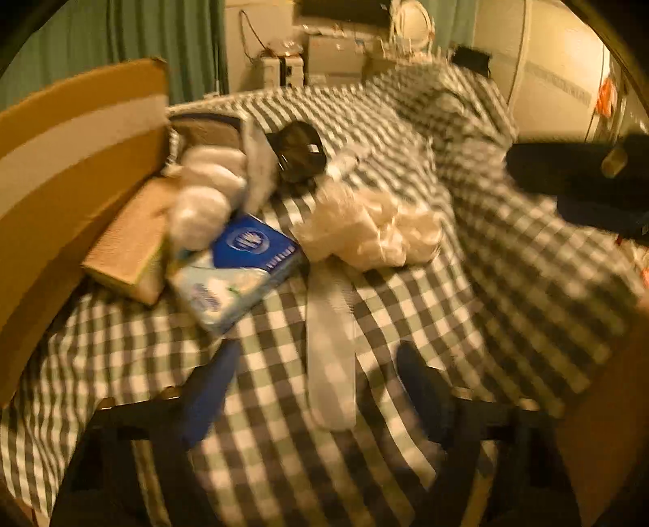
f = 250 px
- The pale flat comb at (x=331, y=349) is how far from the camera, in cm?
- The depth is 12.5 cm.
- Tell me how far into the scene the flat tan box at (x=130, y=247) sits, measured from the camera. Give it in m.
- Around 0.126 m.
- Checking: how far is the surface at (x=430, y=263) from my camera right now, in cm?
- Depth: 15.4 cm.
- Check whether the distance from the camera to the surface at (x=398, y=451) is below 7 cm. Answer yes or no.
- No
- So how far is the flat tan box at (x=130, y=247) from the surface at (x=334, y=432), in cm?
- About 15.8 cm.
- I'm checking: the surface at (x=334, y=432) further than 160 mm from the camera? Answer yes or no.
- No
